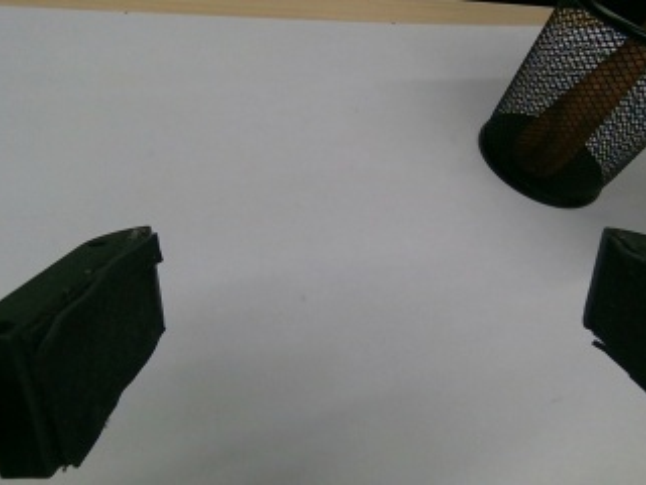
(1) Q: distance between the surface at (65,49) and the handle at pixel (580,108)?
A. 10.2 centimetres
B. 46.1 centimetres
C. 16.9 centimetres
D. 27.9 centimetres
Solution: D.
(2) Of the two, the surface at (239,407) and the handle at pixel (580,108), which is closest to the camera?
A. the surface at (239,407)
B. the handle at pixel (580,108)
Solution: A.
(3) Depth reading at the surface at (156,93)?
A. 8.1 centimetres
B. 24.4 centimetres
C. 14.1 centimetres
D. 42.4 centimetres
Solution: B.
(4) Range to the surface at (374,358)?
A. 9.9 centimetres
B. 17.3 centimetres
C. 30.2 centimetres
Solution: B.
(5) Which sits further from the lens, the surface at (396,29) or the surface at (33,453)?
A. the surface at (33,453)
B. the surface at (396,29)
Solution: B.
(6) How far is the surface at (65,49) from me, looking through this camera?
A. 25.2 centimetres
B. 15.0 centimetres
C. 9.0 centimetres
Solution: A.
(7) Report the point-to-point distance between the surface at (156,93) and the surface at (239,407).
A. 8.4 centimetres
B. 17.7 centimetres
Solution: B.
